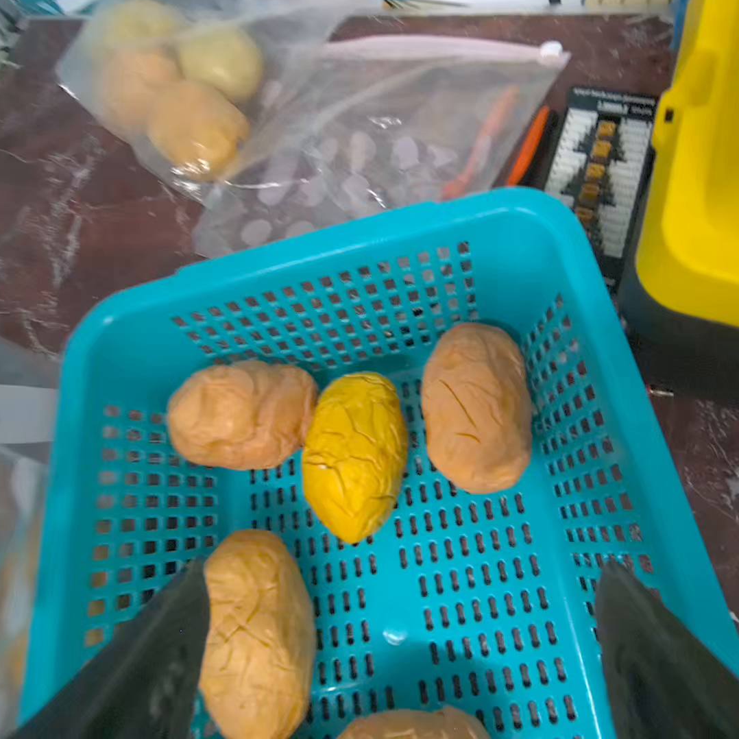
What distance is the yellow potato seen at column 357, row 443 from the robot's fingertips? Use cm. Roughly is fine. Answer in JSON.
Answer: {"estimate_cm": 16}
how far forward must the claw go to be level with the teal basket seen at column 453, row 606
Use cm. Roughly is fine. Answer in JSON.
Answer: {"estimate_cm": 10}
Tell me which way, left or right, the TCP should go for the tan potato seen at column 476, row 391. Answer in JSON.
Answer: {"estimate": "right"}
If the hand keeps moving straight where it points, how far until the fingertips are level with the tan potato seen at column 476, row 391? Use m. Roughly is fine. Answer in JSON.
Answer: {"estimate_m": 0.14}
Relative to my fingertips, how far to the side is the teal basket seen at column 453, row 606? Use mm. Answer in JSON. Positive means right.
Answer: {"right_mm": 29}
